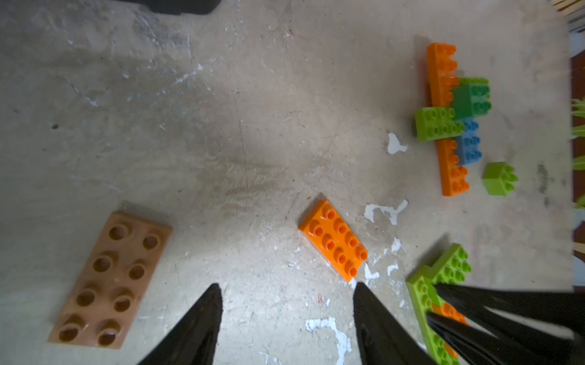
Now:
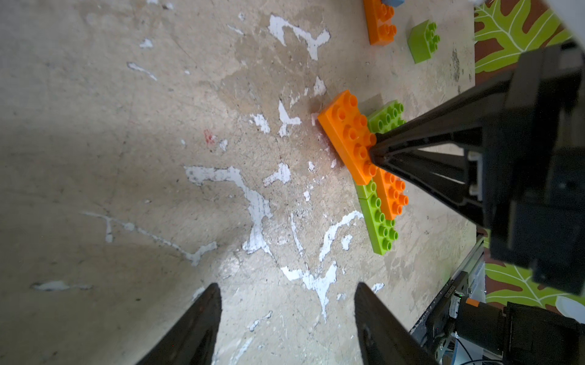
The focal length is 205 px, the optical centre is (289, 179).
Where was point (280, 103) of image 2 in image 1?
[366, 265]
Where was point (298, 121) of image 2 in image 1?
[377, 275]
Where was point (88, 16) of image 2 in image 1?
[276, 244]
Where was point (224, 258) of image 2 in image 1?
out of view
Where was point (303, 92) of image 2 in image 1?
[383, 252]
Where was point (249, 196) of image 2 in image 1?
[338, 336]
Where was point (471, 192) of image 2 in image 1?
out of view
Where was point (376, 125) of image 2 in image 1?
[443, 280]
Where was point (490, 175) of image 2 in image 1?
out of view
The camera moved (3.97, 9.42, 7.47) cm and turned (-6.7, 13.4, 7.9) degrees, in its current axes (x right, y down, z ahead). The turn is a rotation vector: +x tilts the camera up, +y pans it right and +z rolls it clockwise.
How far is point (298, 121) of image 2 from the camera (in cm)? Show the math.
Same point in image 1: (377, 275)
Lens distortion: small, but non-square pixels can throw off triangulation
Depth by eye ≈ 15.1 cm
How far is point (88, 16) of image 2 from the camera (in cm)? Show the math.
Same point in image 1: (276, 244)
Lens distortion: small, but non-square pixels can throw off triangulation
Depth by eye ≈ 8.2 cm
